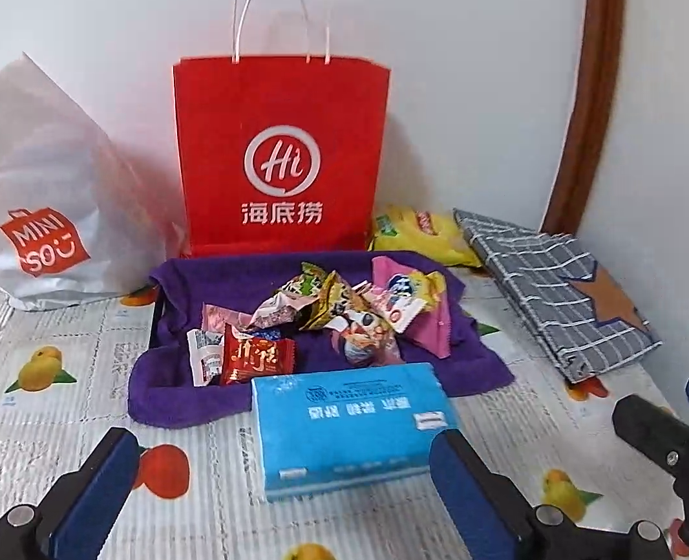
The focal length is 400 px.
How far off is point 150,498 from whoever took this picture? (in cm)
24.9 centimetres.
How far off is the purple cloth at 174,393 from whoever took this picture? (in cm)
29.7 centimetres.
How far off is point 116,90 from whoever took this picture? (in cm)
42.1 centimetres.
